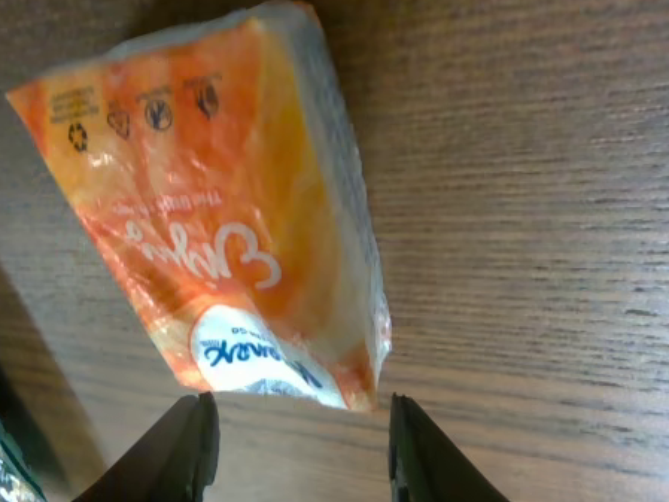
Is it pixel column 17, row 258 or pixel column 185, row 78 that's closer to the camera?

pixel column 185, row 78

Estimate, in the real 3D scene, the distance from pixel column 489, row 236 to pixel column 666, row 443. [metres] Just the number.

0.064

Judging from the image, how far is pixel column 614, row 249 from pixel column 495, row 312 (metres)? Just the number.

0.026

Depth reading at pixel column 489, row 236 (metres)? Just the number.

0.098

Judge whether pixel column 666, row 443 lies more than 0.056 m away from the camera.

Yes

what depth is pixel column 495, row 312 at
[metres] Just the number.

0.107

